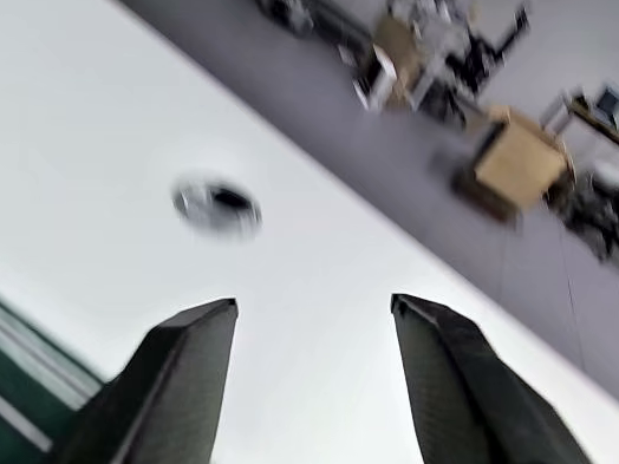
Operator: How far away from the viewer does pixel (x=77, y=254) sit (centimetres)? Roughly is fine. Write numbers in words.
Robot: Twenty-three centimetres.
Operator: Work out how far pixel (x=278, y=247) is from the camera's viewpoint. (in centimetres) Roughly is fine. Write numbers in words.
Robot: Thirty centimetres.
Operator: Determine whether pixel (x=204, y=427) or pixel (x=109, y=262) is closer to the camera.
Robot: Pixel (x=204, y=427).
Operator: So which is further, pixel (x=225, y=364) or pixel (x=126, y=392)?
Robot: Pixel (x=225, y=364).
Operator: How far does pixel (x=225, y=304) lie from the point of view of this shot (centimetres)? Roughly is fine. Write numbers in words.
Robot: Nine centimetres.
